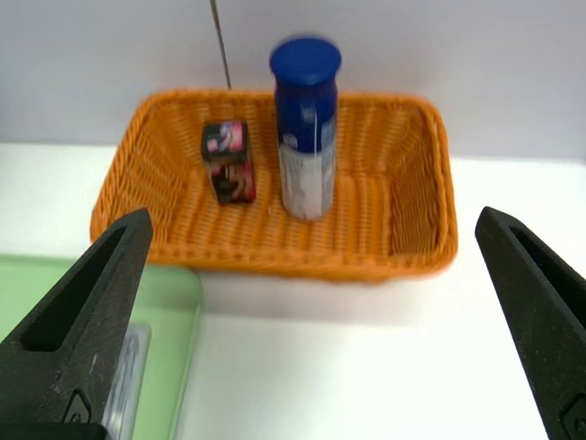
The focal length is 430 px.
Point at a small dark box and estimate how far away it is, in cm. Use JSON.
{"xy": [227, 157], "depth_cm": 38.2}
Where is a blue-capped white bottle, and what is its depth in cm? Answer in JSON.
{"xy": [306, 60], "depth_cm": 29.3}
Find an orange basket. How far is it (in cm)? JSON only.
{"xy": [381, 238], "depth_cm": 41.4}
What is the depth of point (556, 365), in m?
0.081
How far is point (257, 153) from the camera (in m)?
0.466
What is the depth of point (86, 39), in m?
0.401
